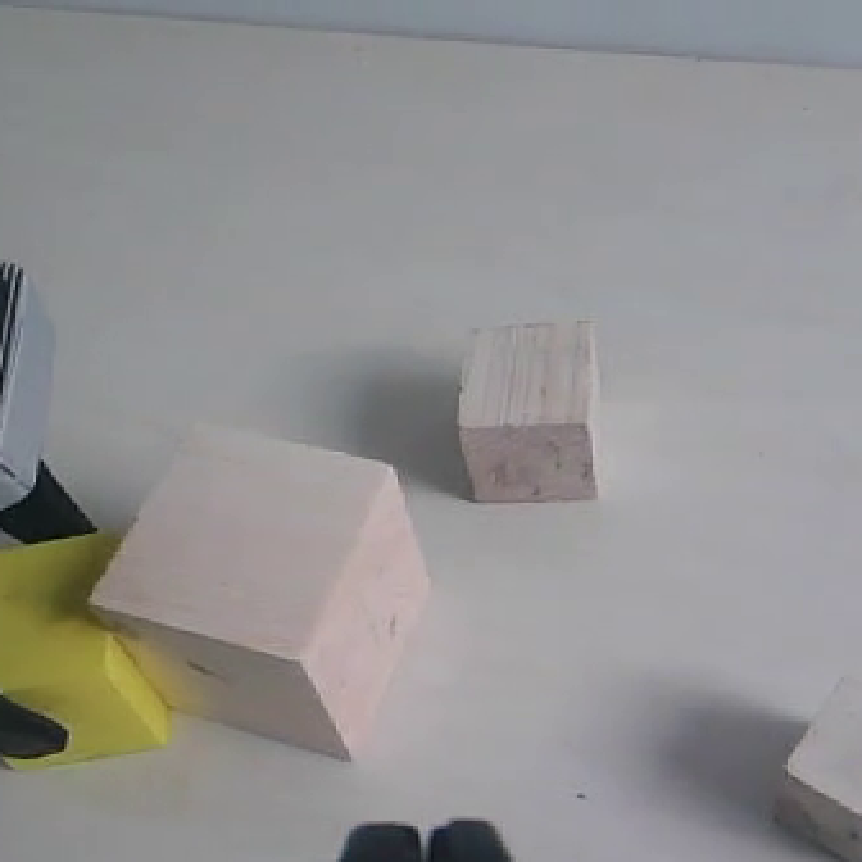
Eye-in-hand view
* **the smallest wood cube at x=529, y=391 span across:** 1.9 in
